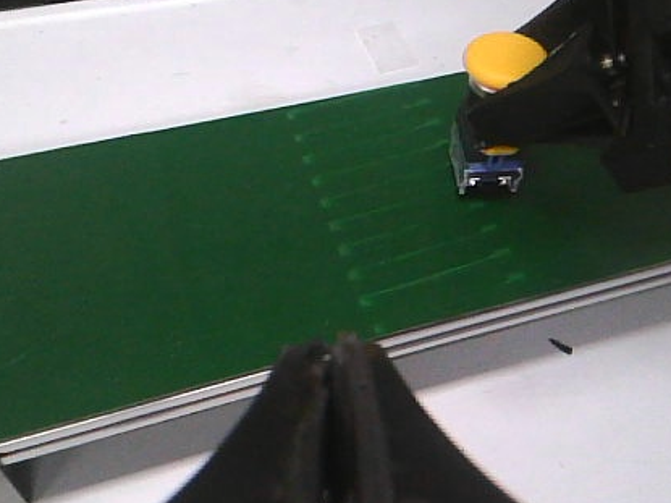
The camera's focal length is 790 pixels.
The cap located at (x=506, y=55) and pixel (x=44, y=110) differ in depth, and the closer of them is the cap located at (x=506, y=55).
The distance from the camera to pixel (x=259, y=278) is 14.4 inches.
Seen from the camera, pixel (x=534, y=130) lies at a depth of 13.4 inches.
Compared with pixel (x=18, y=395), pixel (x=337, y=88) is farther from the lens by 8.2 inches.
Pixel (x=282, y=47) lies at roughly 21.8 inches from the camera.
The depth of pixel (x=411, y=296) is 14.4 inches.
